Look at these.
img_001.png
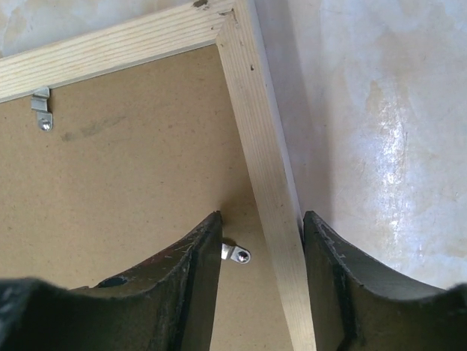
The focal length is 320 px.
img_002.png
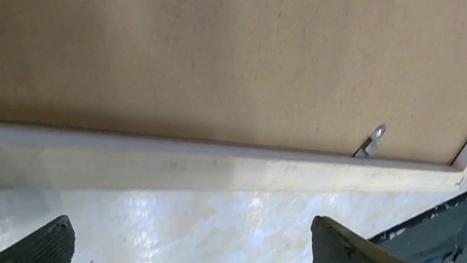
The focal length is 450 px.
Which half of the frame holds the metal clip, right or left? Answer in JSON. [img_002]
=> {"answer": "right"}
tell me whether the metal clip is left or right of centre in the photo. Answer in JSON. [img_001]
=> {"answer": "left"}
